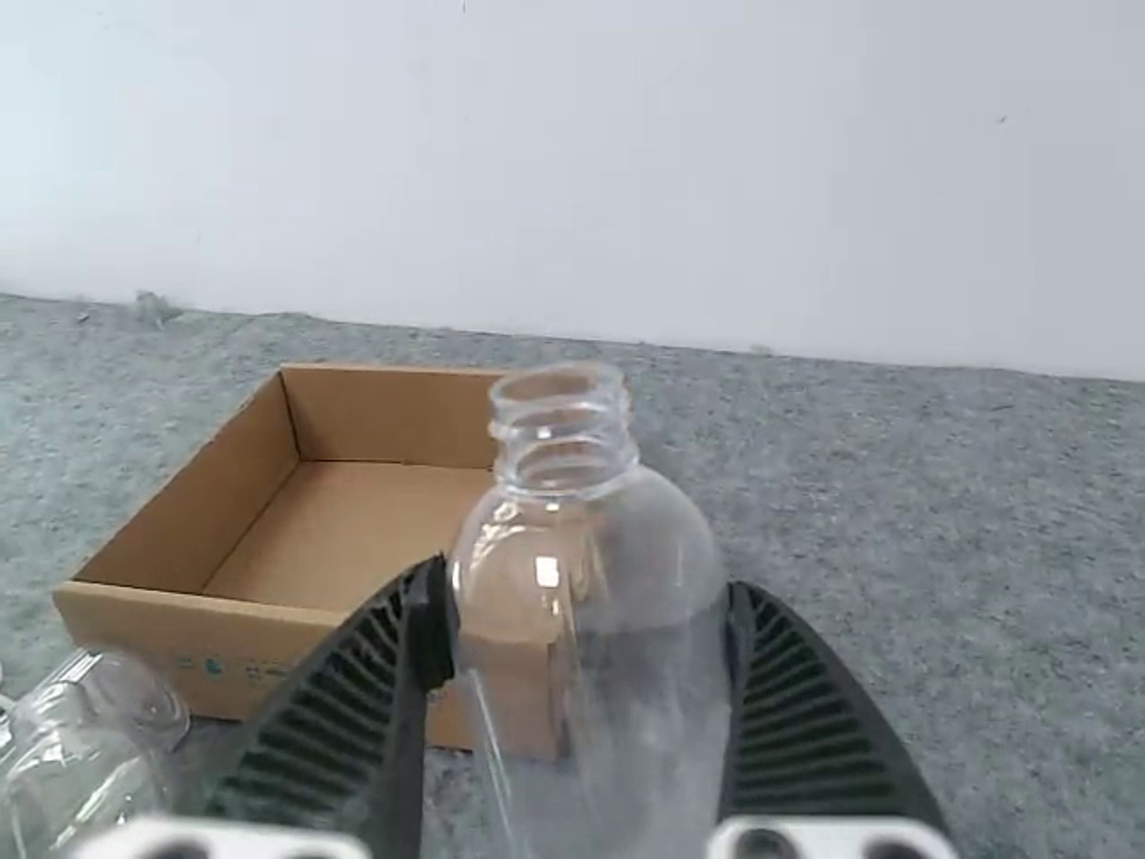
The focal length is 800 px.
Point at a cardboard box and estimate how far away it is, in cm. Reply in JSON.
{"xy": [347, 473], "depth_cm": 36.3}
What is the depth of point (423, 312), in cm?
49.3
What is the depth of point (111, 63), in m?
0.452
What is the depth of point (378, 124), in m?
0.433
